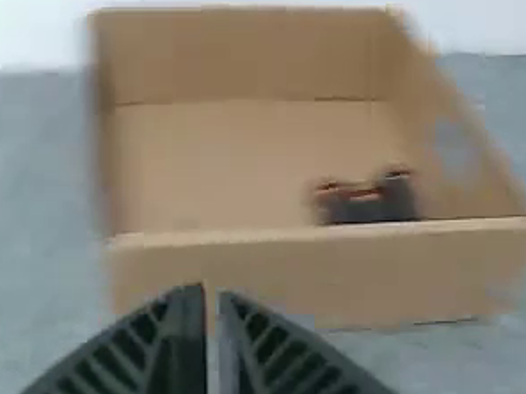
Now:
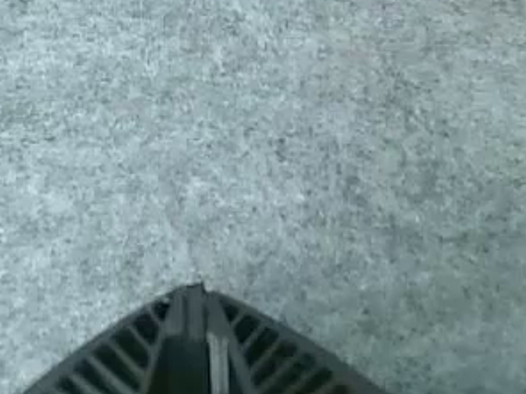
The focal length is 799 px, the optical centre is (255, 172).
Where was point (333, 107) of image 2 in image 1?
out of view
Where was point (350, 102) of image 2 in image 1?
out of view
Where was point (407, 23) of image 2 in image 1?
hidden
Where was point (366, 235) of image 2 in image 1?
out of view
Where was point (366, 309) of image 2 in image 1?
out of view
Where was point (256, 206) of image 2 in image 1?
out of view
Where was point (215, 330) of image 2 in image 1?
on the gripper
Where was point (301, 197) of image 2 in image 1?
out of view
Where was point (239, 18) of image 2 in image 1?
out of view
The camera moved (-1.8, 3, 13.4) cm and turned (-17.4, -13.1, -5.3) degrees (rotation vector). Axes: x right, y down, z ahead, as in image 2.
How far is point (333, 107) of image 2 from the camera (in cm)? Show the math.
Same point in image 1: out of view, so can't triangulate
Estimated depth ≈ 20.8 cm
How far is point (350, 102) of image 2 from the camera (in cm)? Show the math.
Same point in image 1: out of view, so can't triangulate
Estimated depth ≈ 20.9 cm
